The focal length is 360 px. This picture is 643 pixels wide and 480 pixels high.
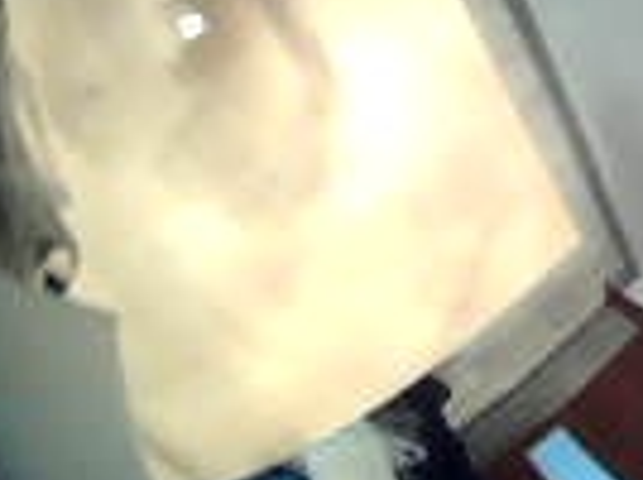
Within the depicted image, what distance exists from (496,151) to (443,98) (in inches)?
2.58

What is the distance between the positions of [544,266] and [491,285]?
6.0 centimetres

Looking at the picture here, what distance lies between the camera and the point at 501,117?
0.248m

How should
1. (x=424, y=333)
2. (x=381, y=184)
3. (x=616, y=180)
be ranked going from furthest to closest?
(x=616, y=180) > (x=424, y=333) > (x=381, y=184)

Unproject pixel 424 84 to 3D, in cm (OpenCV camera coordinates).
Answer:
(6.8, -10.8, 23.5)

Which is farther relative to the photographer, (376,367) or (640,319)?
(640,319)

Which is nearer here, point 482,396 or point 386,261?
point 386,261

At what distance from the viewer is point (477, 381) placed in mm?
1488

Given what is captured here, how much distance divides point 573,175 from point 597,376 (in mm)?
899

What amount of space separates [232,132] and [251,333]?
0.162m

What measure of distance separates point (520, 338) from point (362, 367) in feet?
4.342

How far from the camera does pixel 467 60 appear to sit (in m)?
0.226

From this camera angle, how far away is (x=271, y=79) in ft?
0.768

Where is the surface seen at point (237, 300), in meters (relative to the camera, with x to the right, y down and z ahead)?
(-0.066, 0.048, 0.311)

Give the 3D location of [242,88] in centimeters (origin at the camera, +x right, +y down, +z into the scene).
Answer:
(-5.7, -9.1, 23.7)

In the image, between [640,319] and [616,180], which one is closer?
[616,180]

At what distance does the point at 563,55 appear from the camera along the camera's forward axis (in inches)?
28.82

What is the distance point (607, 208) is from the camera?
1.123 metres

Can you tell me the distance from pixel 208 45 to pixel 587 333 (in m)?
1.808

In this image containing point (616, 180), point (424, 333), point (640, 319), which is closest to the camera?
point (424, 333)

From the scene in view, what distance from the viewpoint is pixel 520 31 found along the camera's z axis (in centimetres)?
82.8

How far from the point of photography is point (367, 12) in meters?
0.212

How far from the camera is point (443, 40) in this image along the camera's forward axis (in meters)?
0.220
